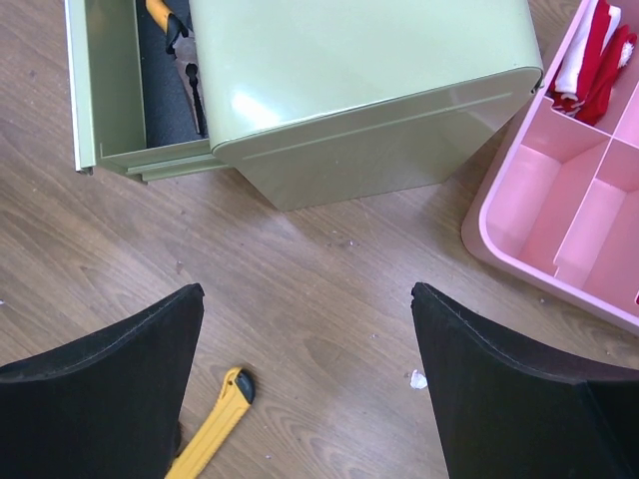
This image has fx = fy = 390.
> Compute the lateral displacement of the white scrap near (417, 379) from the center of the fingertips.
a. 8.8cm right
b. 8.8cm left
a
> Estimate depth: the white scrap near (417, 379).
a. 33.4cm
b. 58.3cm
c. 19.1cm
a
